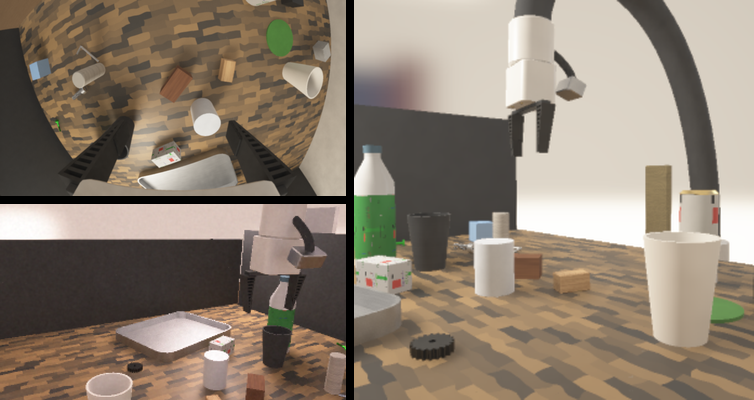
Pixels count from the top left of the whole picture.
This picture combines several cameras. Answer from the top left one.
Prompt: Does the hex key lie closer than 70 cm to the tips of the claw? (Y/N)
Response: Y

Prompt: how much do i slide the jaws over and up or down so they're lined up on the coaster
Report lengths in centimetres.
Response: 24.2 cm to the right; 11.3 cm up

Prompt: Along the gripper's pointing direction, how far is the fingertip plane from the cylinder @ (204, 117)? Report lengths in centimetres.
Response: 12.4 cm

